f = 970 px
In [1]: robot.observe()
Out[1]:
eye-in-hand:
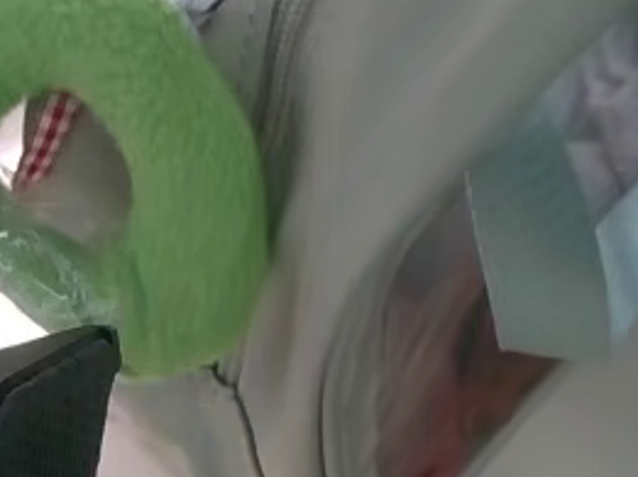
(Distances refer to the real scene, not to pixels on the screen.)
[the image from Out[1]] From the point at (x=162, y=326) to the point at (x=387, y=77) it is 2.3 inches.
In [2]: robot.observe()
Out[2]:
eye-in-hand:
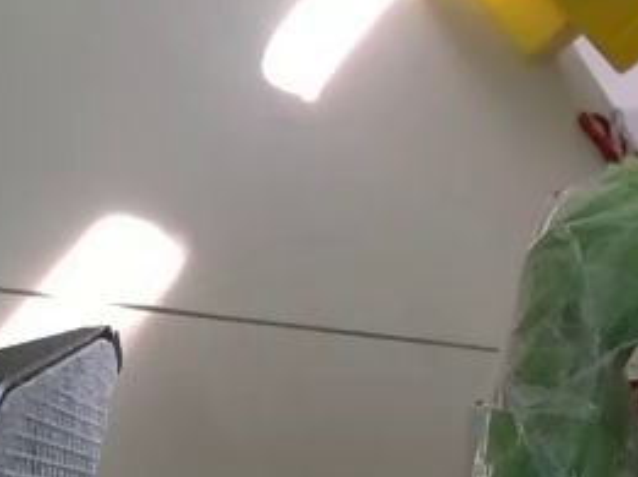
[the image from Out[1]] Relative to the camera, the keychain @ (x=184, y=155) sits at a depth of 6.5 inches.
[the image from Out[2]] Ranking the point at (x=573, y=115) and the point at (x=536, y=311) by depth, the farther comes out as the point at (x=573, y=115).
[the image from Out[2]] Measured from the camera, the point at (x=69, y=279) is 10.2 inches away.
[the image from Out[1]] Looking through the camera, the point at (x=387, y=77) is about 6.5 inches away.
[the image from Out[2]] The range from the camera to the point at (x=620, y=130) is 32.8 inches.
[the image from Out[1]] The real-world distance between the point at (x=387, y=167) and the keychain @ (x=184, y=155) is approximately 1.3 inches.
